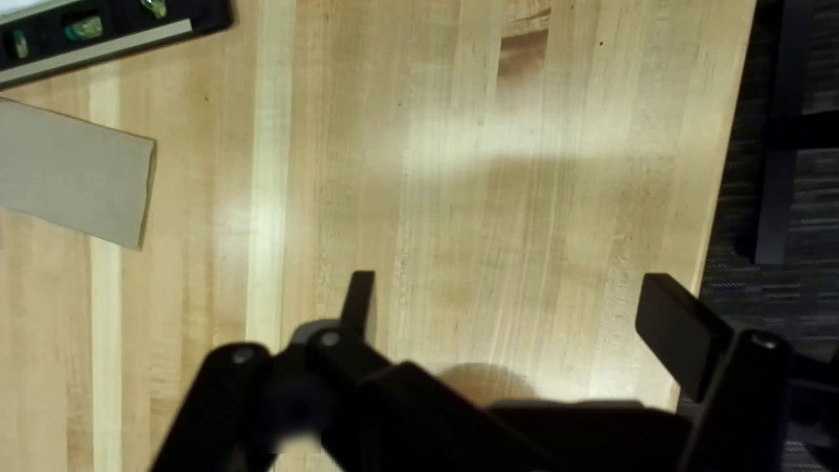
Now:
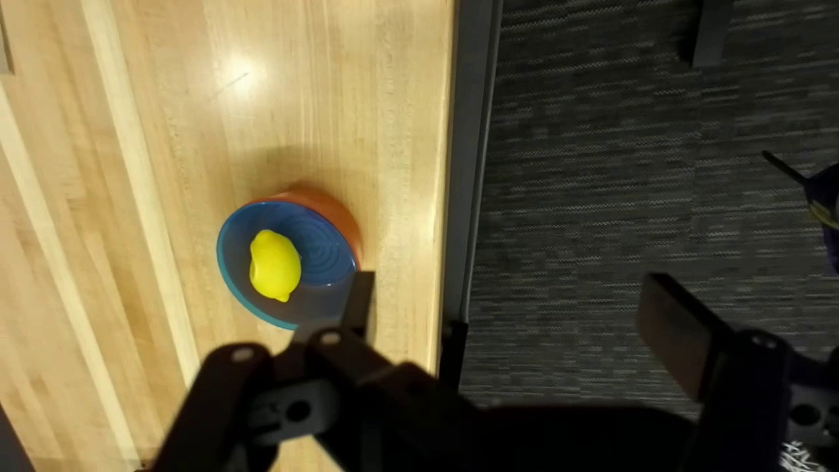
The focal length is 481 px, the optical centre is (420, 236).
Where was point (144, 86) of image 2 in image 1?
[299, 278]
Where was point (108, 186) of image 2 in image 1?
hidden
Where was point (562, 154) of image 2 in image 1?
hidden
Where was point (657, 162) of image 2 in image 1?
hidden
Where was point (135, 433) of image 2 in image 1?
out of view
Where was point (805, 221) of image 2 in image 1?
out of view
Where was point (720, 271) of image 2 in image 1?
out of view
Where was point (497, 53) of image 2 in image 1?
hidden
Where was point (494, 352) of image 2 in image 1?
out of view
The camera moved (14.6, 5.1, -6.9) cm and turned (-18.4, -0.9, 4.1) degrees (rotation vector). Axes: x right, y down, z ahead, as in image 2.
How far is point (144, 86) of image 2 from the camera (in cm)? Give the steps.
In image 1: (299, 278)
Lens distortion: small
Without the rotation = (299, 278) rotated by (18.4, 0.9, -4.1) degrees = (302, 130)
Parallax in x = 302 - 144 = 158 px
Pixels from centre = 302 - 420 = -118 px
Depth = (focal length × move right - pixels from centre × move ahead) / parallax = (481 × 14.6 - (-118) × (-6.9)) / 158 = (7022.6 - 814.2) / 158 = 6208.4 / 158 = 39.3 cm
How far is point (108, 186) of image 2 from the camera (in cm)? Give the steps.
In image 1: hidden, so can't triangulate
Depth ≈ 45.1 cm
